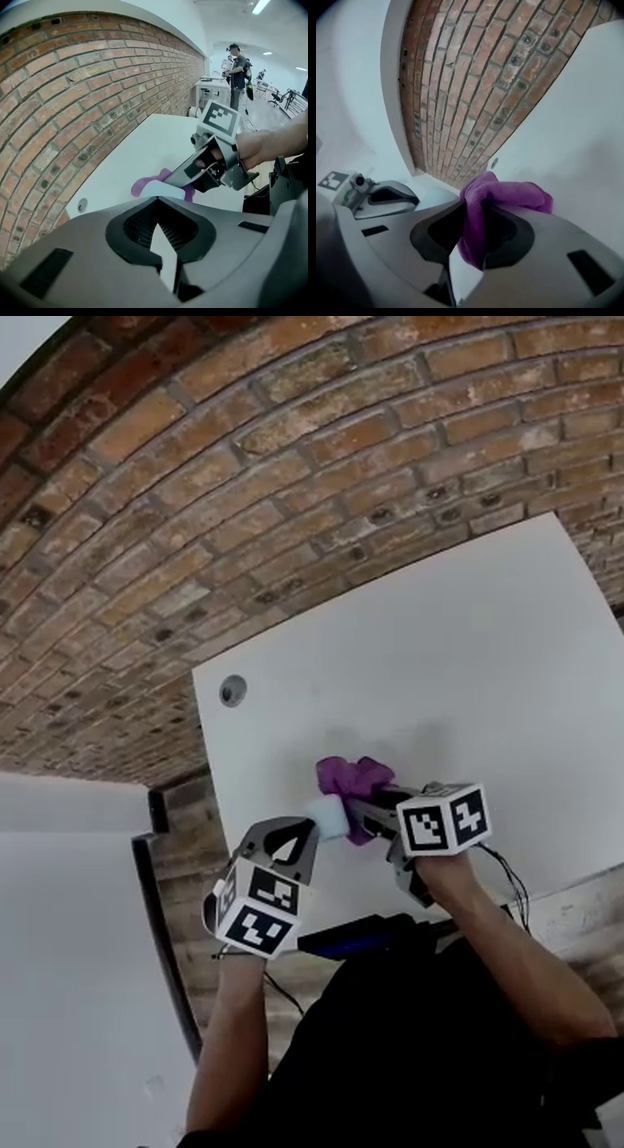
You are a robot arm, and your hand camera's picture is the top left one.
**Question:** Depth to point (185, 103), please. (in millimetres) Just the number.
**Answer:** 1302

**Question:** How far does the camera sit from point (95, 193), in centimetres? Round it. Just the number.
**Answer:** 33

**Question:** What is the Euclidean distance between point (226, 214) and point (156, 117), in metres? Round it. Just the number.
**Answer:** 0.66

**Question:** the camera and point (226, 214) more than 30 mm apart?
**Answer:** yep

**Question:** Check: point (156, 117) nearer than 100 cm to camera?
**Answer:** yep

